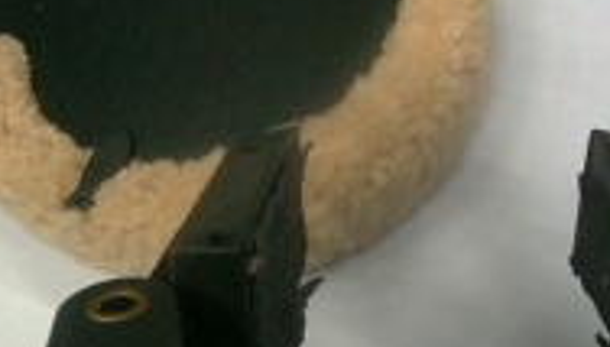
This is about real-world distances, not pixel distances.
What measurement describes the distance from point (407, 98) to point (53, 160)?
0.07 meters

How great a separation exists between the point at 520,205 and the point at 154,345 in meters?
0.11

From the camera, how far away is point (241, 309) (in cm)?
7.2

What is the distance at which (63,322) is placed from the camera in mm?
69

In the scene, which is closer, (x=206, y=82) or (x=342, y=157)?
(x=342, y=157)

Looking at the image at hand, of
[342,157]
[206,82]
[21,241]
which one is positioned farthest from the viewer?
[21,241]

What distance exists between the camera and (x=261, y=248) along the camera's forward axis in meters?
0.07

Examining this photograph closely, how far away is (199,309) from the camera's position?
73mm

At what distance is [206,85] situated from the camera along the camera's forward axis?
15.4 cm

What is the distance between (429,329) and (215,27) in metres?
0.08

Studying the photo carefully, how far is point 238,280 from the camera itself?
7.1 centimetres

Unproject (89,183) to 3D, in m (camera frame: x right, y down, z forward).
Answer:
(-0.043, 0.002, 0.146)

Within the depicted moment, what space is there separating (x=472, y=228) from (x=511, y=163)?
1.9cm

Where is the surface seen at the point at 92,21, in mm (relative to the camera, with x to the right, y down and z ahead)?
(-50, -36, 173)

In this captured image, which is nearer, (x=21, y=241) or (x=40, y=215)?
(x=40, y=215)

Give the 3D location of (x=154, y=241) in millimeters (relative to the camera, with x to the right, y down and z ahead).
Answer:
(-28, 13, 135)

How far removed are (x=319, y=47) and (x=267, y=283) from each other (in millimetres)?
86

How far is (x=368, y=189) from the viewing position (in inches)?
5.30

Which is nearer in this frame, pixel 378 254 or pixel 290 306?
pixel 290 306

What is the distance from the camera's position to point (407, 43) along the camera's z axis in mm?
145

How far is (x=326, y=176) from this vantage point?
0.13m

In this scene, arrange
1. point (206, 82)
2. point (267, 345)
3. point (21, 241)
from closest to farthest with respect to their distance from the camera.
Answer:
point (267, 345), point (206, 82), point (21, 241)

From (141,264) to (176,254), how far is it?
0.230ft
